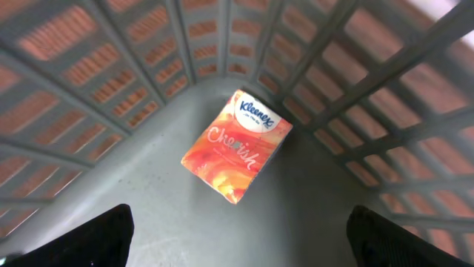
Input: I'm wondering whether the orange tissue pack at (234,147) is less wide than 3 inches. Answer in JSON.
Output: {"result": true}
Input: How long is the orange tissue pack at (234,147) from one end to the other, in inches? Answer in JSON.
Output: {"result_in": 2.8}
